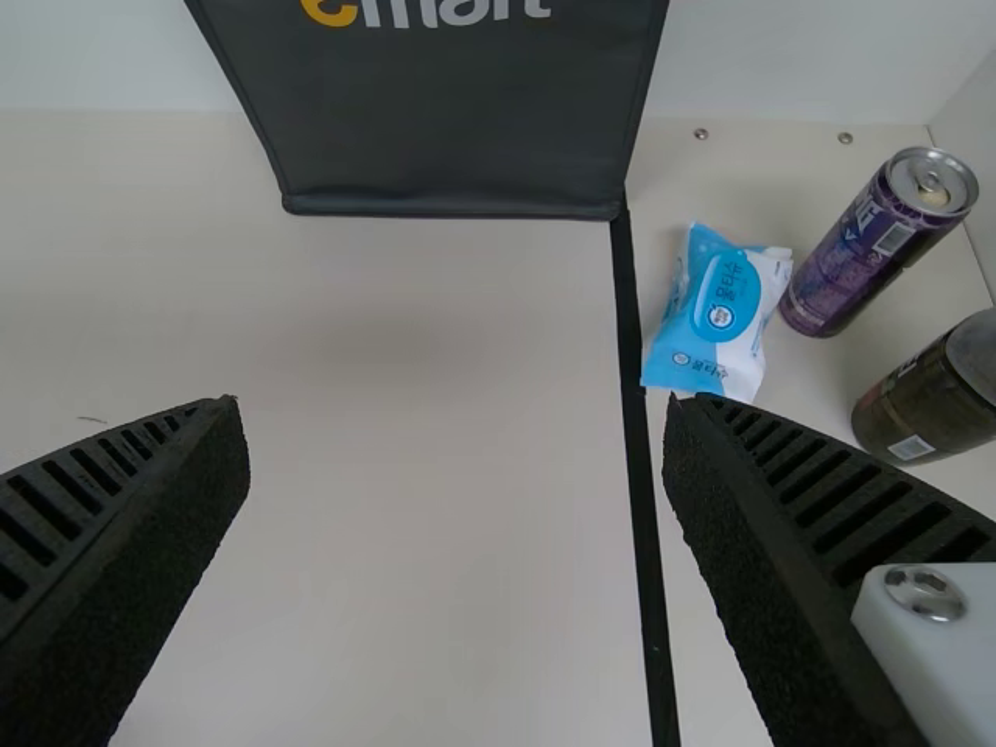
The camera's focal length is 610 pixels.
**how wide would u say the purple can at (922, 193) is**
0.053 m

**Report the longest visible dimension of the purple can at (922, 193).**
0.157 m

